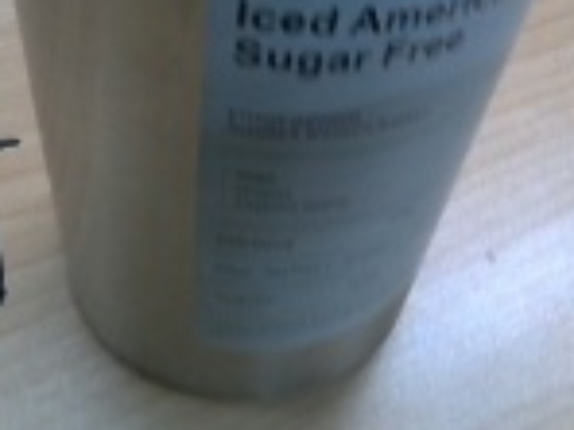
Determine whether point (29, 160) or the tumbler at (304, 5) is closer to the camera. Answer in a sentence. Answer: In the depth comparison of point (29, 160) and the tumbler at (304, 5), the closer one is the tumbler at (304, 5).
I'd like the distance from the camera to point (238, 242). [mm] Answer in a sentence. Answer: The range from the camera to point (238, 242) is 142 mm.
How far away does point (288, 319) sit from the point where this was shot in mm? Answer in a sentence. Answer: Point (288, 319) is at a depth of 166 mm.
